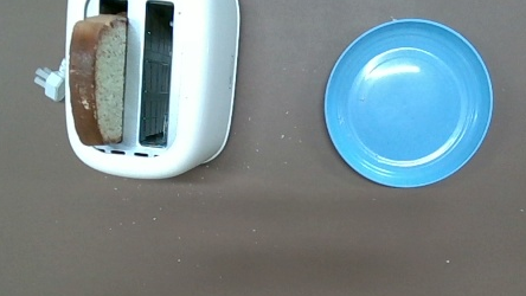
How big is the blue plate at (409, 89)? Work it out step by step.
Real size ≈ 19.8 cm
Edges: (408, 19), (408, 186)
Size in the image = 186 − 19 = 167 px
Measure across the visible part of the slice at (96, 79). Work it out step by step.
Real size ≈ 10.1 cm
Edges: (94, 145), (99, 16)
Size in the image = √((99 − 94)² + (145 − 16)²) = 129 px
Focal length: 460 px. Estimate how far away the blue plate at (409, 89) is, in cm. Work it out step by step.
Depth = focal length × real size ÷ size in the image = 460 × 19.8 ÷ 167 = 54.5 cm
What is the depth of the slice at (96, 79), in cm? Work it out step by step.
Depth = focal length × real size ÷ size in the image = 460 × 10.1 ÷ 129 = 36.0 cm
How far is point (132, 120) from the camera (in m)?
0.420
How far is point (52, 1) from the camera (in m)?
0.556
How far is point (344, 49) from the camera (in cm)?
55.9
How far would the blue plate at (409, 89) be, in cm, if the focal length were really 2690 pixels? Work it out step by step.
Depth = focal length × real size ÷ size in the image = 2690 × 19.8 ÷ 167 = 318.9 cm
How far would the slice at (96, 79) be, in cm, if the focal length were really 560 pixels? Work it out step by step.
Depth = focal length × real size ÷ size in the image = 560 × 10.1 ÷ 129 = 43.8 cm
